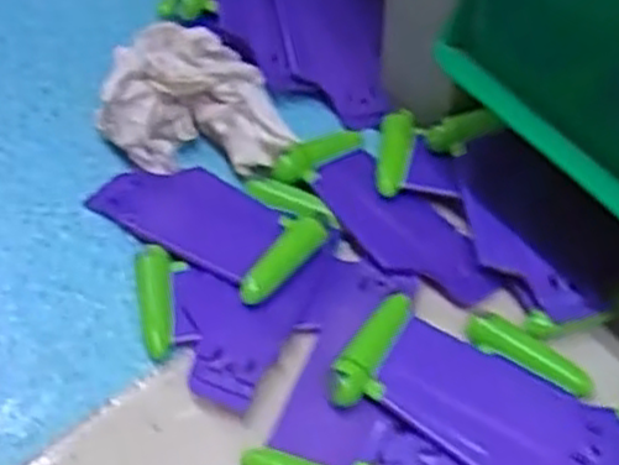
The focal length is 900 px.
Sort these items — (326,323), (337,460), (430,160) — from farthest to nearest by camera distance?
(430,160)
(326,323)
(337,460)

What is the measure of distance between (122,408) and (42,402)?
0.088 ft

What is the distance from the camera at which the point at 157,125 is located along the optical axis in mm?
344

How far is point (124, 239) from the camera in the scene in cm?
33.1

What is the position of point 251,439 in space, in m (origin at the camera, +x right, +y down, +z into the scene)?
(-0.018, 0.065, 0.283)

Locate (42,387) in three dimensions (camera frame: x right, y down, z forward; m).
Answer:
(-0.088, 0.051, 0.297)

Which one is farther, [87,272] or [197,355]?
[87,272]

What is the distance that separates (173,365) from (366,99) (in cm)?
13.9

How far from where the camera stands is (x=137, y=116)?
0.335 metres

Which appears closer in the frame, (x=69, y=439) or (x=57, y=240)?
(x=69, y=439)

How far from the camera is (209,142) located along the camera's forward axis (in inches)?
14.06

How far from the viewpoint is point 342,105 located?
1.190 feet

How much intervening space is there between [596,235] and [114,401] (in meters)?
0.171

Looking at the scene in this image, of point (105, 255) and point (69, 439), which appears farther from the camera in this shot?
point (105, 255)

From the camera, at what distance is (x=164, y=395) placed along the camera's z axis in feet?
0.961

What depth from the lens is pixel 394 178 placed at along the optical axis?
333 mm

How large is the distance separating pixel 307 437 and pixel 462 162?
0.120 m

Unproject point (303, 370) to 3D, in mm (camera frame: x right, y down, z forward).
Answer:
(-2, 45, 295)

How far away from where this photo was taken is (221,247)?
0.313 m

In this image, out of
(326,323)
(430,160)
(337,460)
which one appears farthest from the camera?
(430,160)

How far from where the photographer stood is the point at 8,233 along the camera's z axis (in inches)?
13.22
